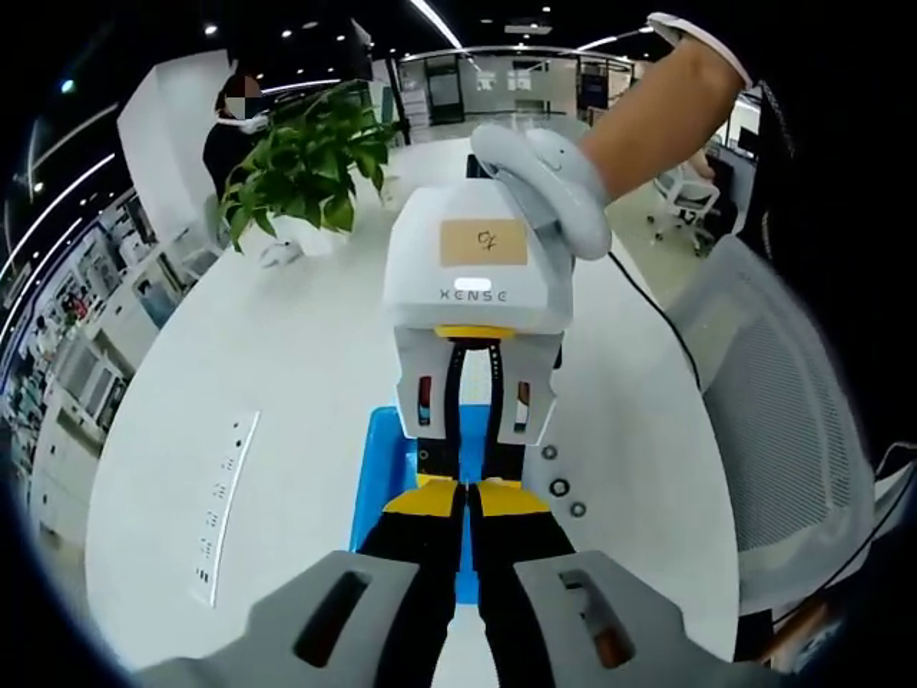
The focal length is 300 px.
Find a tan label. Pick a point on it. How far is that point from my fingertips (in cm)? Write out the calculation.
Where the fingertips would meet: at (470, 485), depth: about 11.6 cm
Tan label: at (469, 242), depth: about 8.6 cm
Ahead = object depth - fingertip depth = 8.6 - 11.6 = -3.0 cm
Right of the fingertips: about -0.1 cm
Down from the fingertips: about -8.9 cm
Distance = sqrt(ahead^2 + right^2 + down^2) = sqrt((-3.0)^2 + (-0.1)^2 + (-8.9)^2) = 9.4 cm
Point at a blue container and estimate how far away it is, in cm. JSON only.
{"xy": [390, 455], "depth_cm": 27.9}
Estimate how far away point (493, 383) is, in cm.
15.8
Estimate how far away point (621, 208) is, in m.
2.19
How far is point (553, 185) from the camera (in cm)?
8.6
